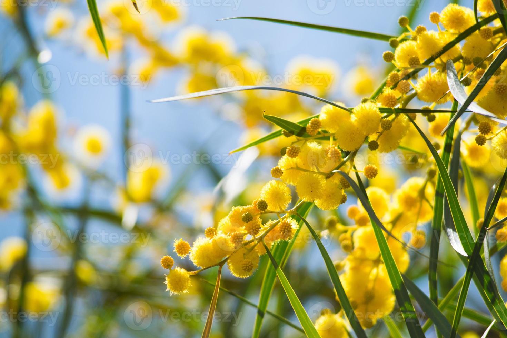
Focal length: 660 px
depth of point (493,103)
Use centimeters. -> Roughly 22 centimeters.
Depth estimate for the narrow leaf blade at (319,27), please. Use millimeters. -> Roughly 244 millimeters.
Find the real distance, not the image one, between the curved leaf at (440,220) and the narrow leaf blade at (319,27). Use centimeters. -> Roughly 8 centimeters.
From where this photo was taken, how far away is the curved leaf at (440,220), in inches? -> Roughly 9 inches.
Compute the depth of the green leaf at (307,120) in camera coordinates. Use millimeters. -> Roughly 243 millimeters.
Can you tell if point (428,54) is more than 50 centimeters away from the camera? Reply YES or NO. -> NO.
